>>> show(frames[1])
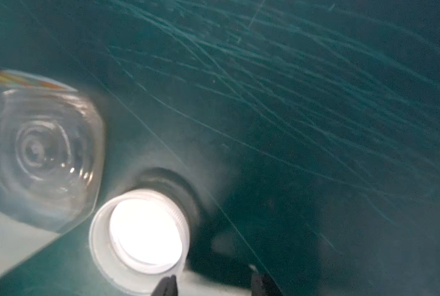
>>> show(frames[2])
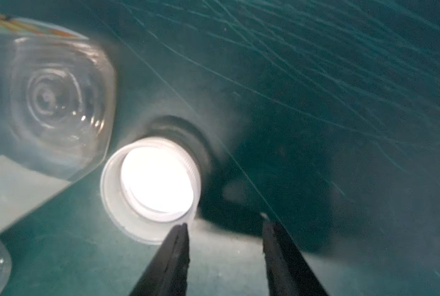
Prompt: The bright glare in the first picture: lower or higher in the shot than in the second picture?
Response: lower

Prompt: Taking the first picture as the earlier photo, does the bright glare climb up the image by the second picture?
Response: yes

